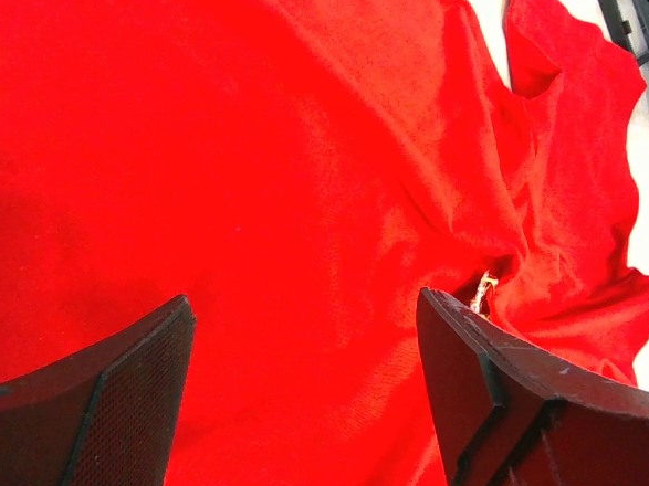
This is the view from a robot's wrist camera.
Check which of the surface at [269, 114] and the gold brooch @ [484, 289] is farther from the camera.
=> gold brooch @ [484, 289]
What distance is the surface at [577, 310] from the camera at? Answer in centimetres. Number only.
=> 31.5
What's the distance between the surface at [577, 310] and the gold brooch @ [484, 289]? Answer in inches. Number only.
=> 4.0
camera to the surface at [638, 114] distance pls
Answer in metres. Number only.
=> 0.417
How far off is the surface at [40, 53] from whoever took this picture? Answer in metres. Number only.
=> 0.164
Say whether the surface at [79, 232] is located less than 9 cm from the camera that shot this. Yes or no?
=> no
